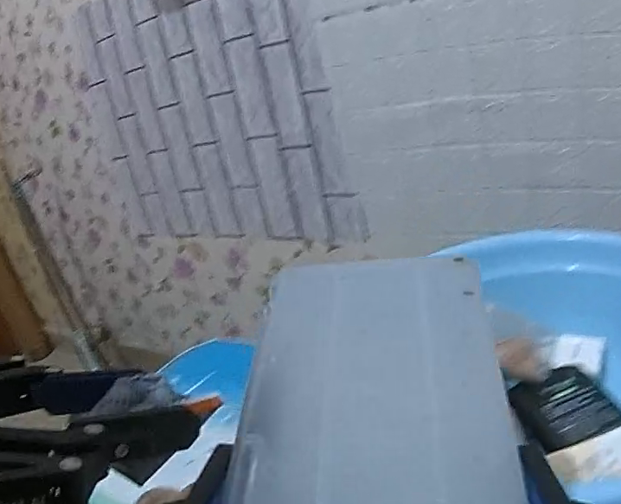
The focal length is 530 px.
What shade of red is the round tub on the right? It's light blue, not red.
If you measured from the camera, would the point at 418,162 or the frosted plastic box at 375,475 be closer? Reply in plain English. The nearer one is the frosted plastic box at 375,475.
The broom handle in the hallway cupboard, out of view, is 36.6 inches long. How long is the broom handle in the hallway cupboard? 36.6 inches
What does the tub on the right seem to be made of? It seems to be made of plastic.
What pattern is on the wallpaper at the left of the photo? It has a pattern of small pink and purple flowers on a pale background.
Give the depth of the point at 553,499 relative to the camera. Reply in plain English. It's 8.2 cm away.
